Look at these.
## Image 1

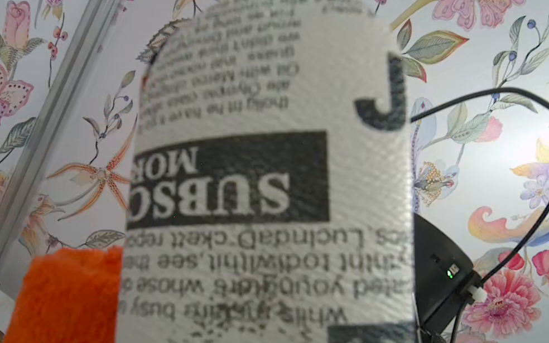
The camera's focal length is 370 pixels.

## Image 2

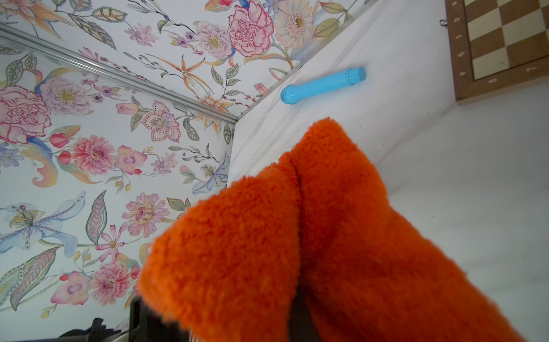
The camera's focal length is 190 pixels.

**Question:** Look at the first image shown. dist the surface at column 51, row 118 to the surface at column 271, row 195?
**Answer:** It's about 80 centimeters.

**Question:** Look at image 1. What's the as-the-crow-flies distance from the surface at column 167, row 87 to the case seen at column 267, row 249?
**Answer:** Roughly 4 centimeters in a straight line.

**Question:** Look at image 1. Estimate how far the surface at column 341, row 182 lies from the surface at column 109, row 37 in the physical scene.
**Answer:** The distance is about 79 centimeters.

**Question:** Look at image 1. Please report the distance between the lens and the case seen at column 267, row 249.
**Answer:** 6 centimeters, roughly.

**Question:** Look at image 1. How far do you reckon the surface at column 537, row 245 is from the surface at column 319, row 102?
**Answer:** Around 74 centimeters.

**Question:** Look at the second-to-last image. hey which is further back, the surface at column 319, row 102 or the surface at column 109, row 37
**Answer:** The surface at column 109, row 37, I'd say.

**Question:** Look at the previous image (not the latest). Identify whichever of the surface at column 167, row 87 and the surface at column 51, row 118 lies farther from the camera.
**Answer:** The more distant is the surface at column 51, row 118.

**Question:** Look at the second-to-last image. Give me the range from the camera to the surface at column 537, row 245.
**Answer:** I'd estimate 65 centimeters.

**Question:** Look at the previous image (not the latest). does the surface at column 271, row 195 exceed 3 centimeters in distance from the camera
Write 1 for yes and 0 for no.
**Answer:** 1

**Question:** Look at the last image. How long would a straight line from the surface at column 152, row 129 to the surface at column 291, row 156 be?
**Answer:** approx 87 centimeters

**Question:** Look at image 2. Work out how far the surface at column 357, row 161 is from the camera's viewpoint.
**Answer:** About 8 centimeters from the camera.

